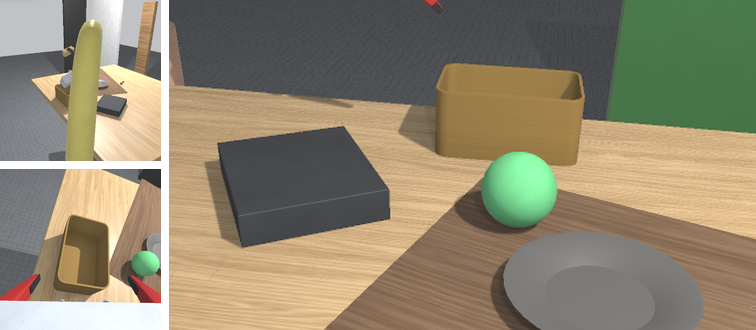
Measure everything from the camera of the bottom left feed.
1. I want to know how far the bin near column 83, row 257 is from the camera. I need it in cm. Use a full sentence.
The bin near column 83, row 257 appears at a camera distance of 33.8 cm.
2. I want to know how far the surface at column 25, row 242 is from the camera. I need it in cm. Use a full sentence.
The surface at column 25, row 242 appears at a camera distance of 107.0 cm.
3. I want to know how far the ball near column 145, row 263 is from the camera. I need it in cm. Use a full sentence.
The ball near column 145, row 263 appears at a camera distance of 31.6 cm.
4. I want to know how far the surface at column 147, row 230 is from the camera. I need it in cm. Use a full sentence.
The surface at column 147, row 230 appears at a camera distance of 46.0 cm.
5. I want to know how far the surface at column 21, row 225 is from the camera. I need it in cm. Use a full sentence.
The surface at column 21, row 225 appears at a camera distance of 112.6 cm.
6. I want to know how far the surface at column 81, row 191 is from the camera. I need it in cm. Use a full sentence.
The surface at column 81, row 191 appears at a camera distance of 45.4 cm.
